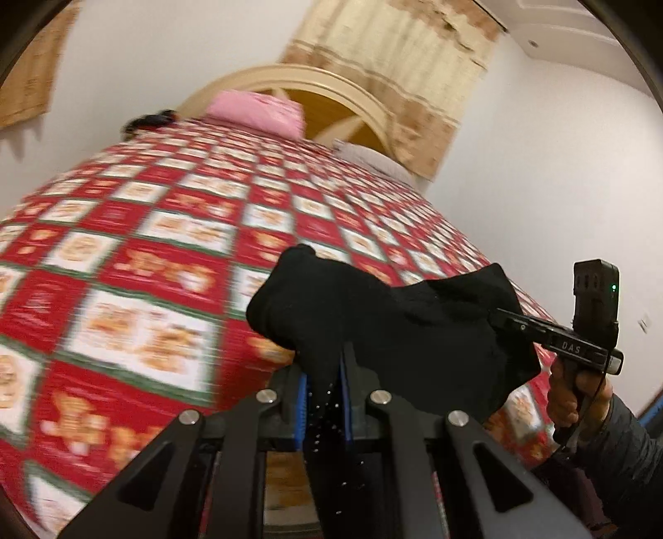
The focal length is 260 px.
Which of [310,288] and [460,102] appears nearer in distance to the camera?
[310,288]

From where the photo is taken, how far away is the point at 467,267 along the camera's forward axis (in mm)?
709

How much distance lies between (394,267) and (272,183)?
0.35 m

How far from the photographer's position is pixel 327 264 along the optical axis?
0.478 feet

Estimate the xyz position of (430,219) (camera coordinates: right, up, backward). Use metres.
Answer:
(0.484, 0.286, -1.049)

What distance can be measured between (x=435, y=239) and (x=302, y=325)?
816 millimetres

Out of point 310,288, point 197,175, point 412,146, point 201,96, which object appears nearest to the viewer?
point 310,288

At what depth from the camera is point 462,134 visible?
1694 millimetres

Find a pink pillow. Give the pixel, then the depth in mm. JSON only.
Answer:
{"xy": [257, 112], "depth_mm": 1116}

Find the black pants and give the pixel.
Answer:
[398, 328]

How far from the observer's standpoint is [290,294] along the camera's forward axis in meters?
0.12

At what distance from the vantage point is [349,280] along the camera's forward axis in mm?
146

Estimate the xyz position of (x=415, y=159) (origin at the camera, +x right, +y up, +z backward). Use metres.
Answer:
(0.738, 0.990, -1.763)

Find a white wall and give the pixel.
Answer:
(560, 173)

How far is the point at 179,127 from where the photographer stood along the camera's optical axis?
2.781ft

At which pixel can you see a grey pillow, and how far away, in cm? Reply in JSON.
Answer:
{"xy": [372, 159], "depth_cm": 151.1}

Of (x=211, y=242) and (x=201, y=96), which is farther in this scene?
(x=201, y=96)

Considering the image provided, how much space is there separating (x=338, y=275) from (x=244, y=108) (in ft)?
4.62

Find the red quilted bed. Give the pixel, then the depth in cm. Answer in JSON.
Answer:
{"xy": [137, 265], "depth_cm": 23.1}

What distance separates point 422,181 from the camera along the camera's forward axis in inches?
77.10

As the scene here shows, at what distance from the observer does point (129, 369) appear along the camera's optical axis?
149mm

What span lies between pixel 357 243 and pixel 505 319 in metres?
0.32
